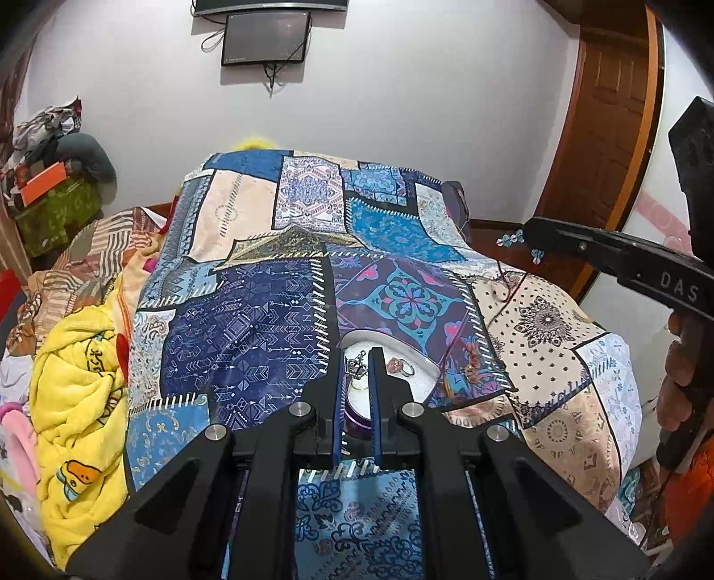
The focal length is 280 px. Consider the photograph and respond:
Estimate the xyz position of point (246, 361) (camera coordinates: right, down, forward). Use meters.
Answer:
(-0.110, 0.072, 0.247)

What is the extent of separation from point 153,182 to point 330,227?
1296 mm

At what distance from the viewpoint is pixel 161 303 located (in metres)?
0.315

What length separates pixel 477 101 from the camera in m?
1.296

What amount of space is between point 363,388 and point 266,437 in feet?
0.552

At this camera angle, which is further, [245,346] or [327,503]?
[245,346]

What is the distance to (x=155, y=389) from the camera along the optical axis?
23.1cm

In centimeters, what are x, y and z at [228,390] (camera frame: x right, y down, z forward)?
(-12.4, 9.8, 22.7)

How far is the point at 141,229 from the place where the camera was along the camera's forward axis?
69.3 cm

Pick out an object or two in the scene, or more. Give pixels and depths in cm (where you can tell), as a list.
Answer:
- red-stone ring (399, 366)
- patchwork bedspread (267, 321): 27.9 cm
- white-lined jewelry box (424, 364): 25.2 cm
- silver crown pendant (355, 367): 24.0 cm
- yellow blanket (75, 393)
- wooden door (612, 133)

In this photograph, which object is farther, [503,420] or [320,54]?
[320,54]

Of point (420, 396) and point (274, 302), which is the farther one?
point (274, 302)

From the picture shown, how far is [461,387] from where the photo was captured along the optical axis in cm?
27.3

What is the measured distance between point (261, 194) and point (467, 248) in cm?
54.4

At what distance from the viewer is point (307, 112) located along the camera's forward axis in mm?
1182

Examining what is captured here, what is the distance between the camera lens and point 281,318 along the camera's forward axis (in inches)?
11.38

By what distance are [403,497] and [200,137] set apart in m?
1.570

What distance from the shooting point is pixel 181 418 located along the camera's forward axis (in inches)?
8.27
